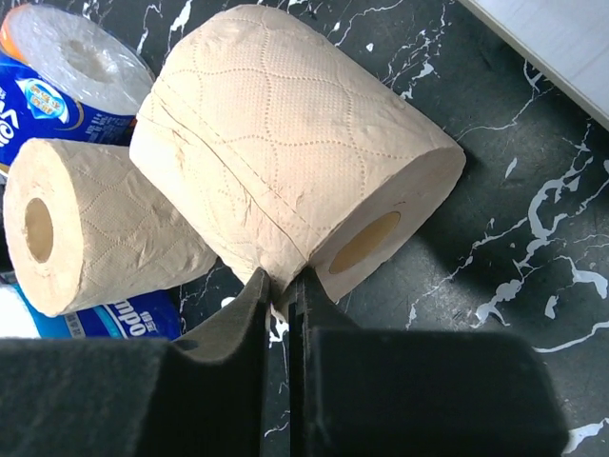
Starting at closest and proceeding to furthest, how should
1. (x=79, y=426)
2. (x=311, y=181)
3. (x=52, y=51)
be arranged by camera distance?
(x=79, y=426), (x=311, y=181), (x=52, y=51)

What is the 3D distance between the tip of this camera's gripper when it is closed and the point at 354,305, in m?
0.099

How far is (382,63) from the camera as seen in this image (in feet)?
0.684

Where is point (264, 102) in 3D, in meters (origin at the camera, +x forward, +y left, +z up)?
(0.127, 0.014, 0.044)

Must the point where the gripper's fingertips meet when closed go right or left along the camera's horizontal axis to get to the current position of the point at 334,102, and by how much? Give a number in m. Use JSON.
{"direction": "right", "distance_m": 0.018}

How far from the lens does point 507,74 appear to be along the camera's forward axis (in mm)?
176

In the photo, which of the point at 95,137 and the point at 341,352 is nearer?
the point at 341,352

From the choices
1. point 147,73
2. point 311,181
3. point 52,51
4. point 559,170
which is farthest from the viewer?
point 147,73

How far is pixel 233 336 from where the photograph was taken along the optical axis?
78 mm

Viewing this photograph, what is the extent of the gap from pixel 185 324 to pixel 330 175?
265 mm

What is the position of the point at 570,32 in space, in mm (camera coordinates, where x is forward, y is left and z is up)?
(110, -79, 59)

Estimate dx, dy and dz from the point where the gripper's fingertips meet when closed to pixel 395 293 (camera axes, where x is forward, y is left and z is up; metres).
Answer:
(0.070, -0.061, -0.019)

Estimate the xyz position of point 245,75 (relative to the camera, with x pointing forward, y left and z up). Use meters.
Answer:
(0.133, 0.022, 0.056)

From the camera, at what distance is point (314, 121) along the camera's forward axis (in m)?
0.120

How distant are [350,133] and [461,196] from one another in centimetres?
10.3

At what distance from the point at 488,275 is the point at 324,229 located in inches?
4.66

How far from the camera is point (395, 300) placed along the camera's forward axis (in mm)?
220

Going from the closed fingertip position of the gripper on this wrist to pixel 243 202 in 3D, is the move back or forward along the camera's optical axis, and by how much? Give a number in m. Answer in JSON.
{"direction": "back", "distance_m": 0.021}

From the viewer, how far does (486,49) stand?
0.179 metres

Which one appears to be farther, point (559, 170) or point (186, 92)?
point (559, 170)

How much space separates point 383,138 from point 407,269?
116mm

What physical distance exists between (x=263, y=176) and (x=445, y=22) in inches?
5.47

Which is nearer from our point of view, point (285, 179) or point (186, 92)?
point (285, 179)

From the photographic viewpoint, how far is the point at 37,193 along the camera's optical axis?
0.229 meters

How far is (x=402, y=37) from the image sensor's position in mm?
201

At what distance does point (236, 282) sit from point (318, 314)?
207mm

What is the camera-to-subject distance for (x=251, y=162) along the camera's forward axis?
125mm
